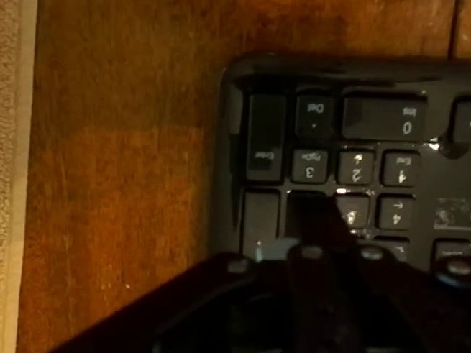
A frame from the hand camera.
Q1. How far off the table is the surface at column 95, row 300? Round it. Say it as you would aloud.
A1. Zero inches.

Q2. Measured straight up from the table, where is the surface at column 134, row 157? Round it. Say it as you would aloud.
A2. Zero inches.

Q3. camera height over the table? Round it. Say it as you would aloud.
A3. Nine inches.

